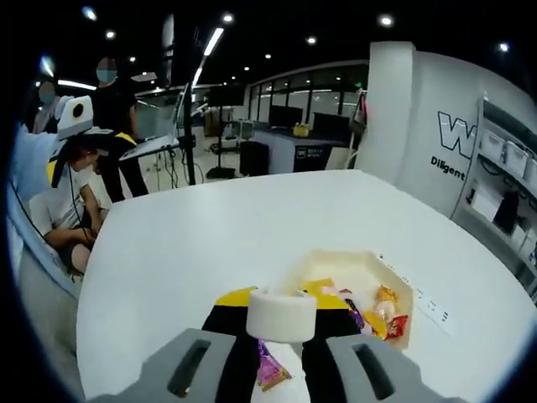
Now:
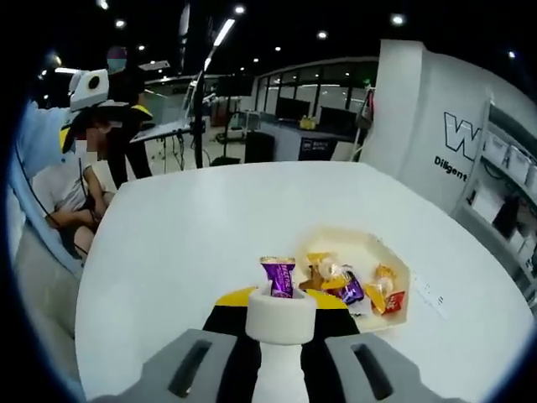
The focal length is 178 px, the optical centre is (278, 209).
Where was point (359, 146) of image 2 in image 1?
[354, 151]
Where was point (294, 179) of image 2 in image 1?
[288, 194]
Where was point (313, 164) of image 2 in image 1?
[309, 175]
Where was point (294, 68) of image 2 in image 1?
[285, 75]
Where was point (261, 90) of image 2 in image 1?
[253, 98]
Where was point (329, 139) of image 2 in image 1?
[323, 146]
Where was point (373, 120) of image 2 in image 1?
[367, 124]
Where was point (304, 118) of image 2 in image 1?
[297, 126]
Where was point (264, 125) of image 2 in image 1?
[258, 134]
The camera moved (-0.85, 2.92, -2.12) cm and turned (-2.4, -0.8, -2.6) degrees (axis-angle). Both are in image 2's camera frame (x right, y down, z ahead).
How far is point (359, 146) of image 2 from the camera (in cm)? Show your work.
Match in image 1: (354, 151)
Lens distortion: too large to triangulate
Depth ~ 230.4 cm
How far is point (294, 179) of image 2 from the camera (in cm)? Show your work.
Match in image 1: (288, 194)
Lens distortion: small
With the camera's turn undone = (288, 194) rotated by (2.4, 0.8, 2.6) degrees = (291, 187)
Parallax in y = 187 - 179 = 8 px, too small to triangulate
Depth ~ 57.7 cm
